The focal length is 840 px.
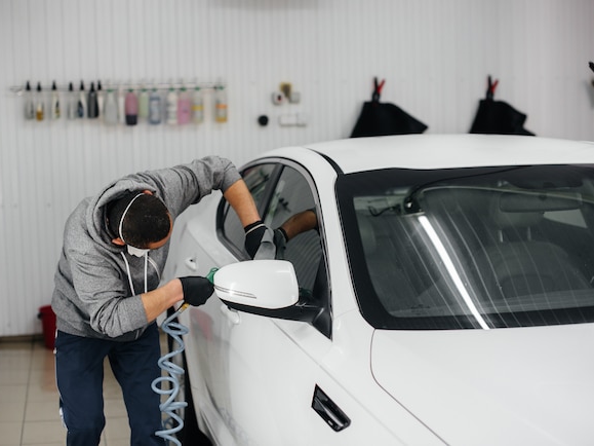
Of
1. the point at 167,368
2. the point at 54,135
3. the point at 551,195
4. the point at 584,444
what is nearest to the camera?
the point at 584,444

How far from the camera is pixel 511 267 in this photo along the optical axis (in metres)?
2.21

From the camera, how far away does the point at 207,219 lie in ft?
11.7

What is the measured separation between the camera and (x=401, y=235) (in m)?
2.29

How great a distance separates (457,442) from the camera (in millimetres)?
1559

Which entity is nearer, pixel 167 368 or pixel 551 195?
pixel 551 195

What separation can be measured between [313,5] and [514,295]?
417cm

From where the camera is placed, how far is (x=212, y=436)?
119 inches

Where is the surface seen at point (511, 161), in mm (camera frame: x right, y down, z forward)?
(652, -186, 2566)

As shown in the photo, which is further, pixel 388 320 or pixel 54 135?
pixel 54 135

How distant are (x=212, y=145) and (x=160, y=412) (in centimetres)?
309

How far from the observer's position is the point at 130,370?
10.0 feet

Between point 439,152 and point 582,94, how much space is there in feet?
13.3

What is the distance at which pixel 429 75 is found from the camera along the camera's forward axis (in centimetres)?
610

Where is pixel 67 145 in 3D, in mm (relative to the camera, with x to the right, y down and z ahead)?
(-1551, -523, 5671)

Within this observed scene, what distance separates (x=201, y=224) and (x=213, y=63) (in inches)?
96.3

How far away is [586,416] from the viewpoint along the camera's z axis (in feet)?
5.22

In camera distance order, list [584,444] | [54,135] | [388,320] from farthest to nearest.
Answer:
[54,135], [388,320], [584,444]

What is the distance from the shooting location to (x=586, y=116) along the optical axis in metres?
6.29

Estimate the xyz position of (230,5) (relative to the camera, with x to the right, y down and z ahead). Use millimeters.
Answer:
(-458, -1491, 5786)

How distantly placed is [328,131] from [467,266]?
3928 millimetres

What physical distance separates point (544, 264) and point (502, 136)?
108cm

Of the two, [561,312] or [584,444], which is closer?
[584,444]
